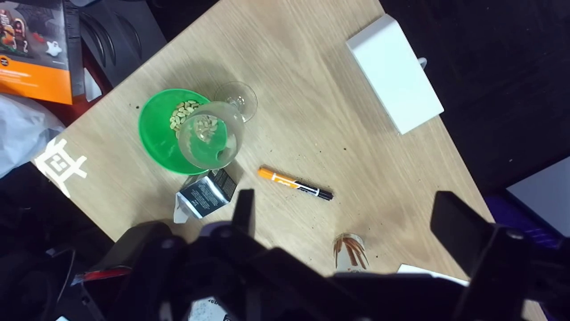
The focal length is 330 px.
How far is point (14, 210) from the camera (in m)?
1.345
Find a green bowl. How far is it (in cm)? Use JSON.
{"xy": [159, 139], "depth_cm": 61.3}
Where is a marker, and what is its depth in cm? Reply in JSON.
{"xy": [266, 173], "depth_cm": 64.6}
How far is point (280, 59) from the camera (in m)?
0.578
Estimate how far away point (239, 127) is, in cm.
45.0
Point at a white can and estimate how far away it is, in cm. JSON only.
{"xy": [351, 261], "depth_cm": 61.5}
